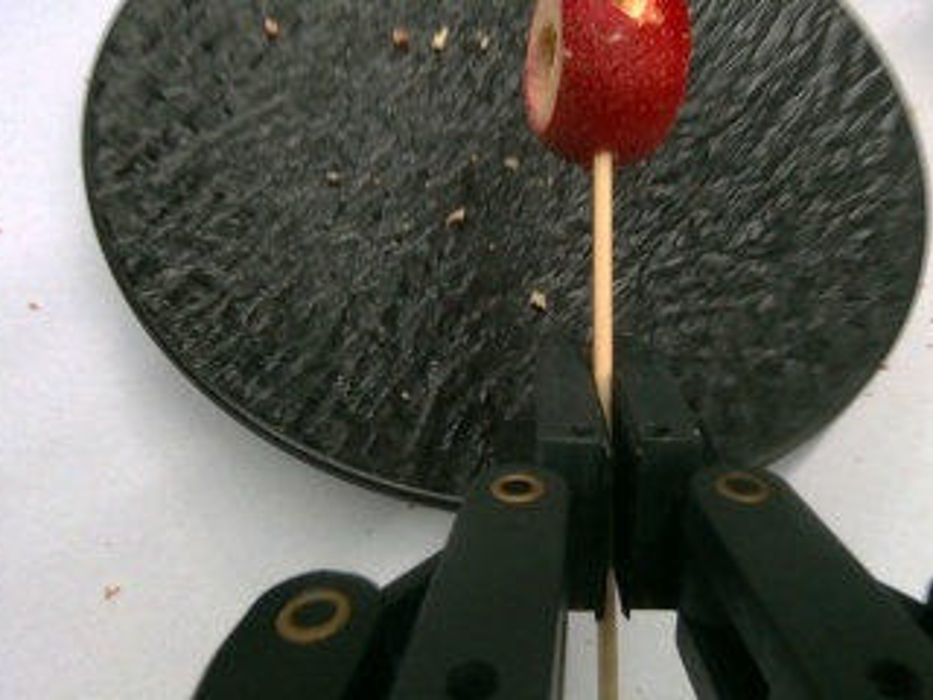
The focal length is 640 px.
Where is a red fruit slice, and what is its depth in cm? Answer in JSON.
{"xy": [607, 65], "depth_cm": 9.1}
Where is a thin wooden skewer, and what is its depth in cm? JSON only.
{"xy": [602, 164], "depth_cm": 9.8}
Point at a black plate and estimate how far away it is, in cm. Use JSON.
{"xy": [290, 153], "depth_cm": 15.6}
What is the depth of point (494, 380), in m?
0.138
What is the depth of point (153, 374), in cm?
14.3
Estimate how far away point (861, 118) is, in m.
0.176
